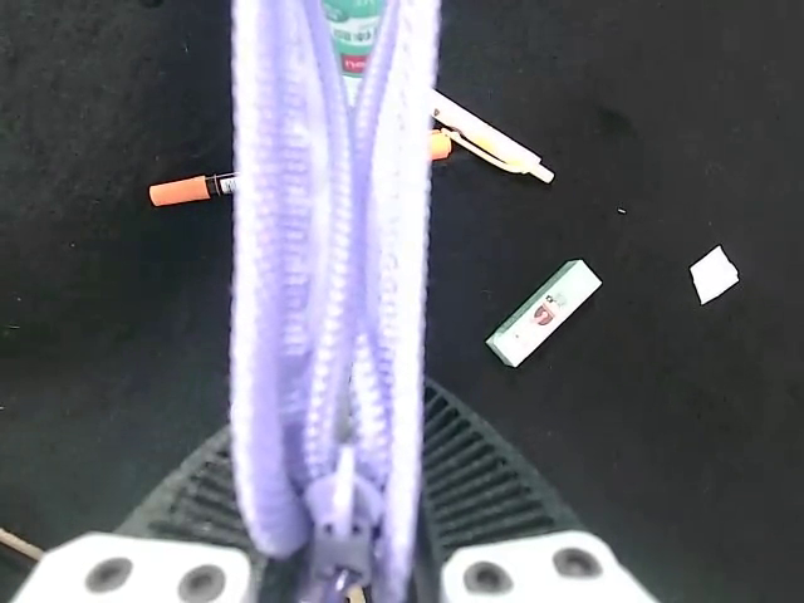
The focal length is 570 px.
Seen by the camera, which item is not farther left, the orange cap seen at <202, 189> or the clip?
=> The clip
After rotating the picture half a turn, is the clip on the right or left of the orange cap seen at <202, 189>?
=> Left
